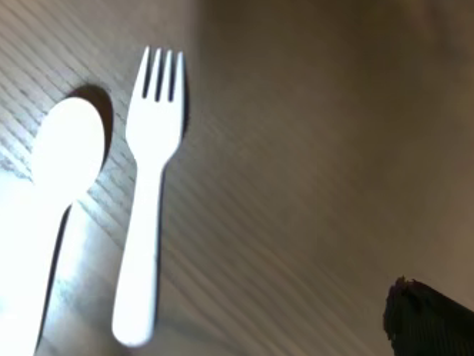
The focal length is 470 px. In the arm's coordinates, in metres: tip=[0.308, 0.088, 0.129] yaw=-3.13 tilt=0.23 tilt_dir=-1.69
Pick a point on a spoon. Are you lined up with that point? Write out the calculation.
Spoon: pixel (67, 155)
Where the gripper would land: (174, 149)
Offset right in the picture ≈ -0.051 m
Offset up in the picture ≈ -0.003 m
Picture right, in the arm's axes = (cos(yaw), sin(yaw)) = (cos(-3.13), sin(-3.13)) = (-1.000, -0.012)
Picture up, in the arm's axes = (-sin(yaw), cos(yaw)) = (0.012, -1.000)
Move = offset right × picture right + offset up × picture up = -0.051 × (-1.000, -0.012) + (-0.003) × (0.012, -1.000) = (0.051, 0.004) m
New position = tip + move = (0.308, 0.088) + (0.051, 0.004) = (0.359, 0.092) m
Length of the move = √(0.051² + 0.004²) = 0.051 m
Lined up (within 0.02 m)? 0.051 ≥ 0.02, so no
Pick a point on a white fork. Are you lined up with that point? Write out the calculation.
White fork: pixel (156, 105)
Where the gripper would land: (174, 149)
Offset right in the picture ≈ -0.009 m
Offset up in the picture ≈ 0.022 m
Picture right, in the arm's axes = (cos(yaw), sin(yaw)) = (cos(-3.13), sin(-3.13)) = (-1.000, -0.012)
Picture up, in the arm's axes = (-sin(yaw), cos(yaw)) = (0.012, -1.000)
Move = offset right × picture right + offset up × picture up = -0.009 × (-1.000, -0.012) + 0.022 × (0.012, -1.000) = (0.009, -0.022) m
New position = tip + move = (0.308, 0.088) + (0.009, -0.022) = (0.317, 0.066) m
Length of the move = √(0.009² + (-0.022)²) = 0.024 m
Lined up (within 0.02 m)? 0.024 ≥ 0.02, so no
